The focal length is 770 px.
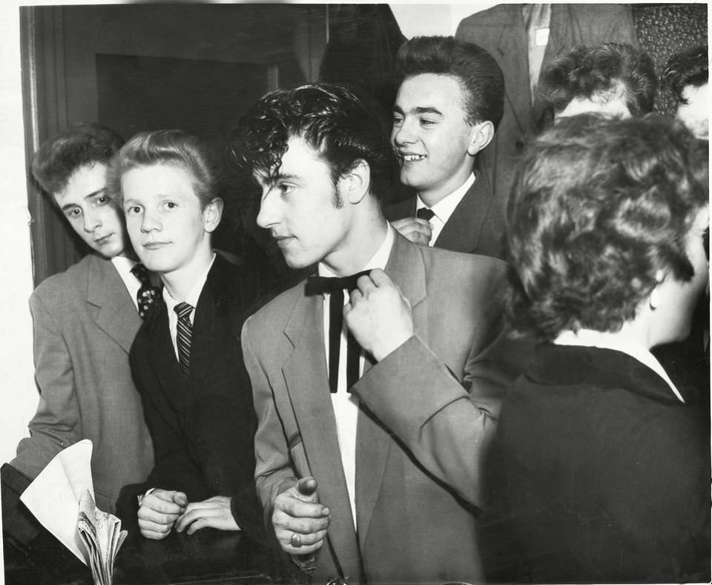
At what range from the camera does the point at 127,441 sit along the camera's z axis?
2180 millimetres

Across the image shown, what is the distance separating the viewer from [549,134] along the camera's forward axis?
2059 millimetres

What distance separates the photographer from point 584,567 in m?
2.16

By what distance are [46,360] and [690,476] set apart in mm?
1831

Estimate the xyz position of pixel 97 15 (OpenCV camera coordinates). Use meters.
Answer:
(-0.72, -0.76, 2.14)

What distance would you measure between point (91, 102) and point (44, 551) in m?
1.29

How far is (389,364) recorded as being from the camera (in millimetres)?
2059

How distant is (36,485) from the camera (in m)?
2.21

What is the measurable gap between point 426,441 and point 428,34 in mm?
1104

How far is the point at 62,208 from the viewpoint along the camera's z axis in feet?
7.12

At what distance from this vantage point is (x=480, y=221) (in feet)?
6.88

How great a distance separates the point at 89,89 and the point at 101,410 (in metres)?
0.89

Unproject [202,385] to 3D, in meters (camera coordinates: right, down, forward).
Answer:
(-0.43, 0.26, 2.15)

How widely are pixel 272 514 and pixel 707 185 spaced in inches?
59.3

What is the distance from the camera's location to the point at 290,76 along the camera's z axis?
6.89ft

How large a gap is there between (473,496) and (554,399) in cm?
37

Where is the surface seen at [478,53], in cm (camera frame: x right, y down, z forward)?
(33, -65, 210)

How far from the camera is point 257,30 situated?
6.93 ft
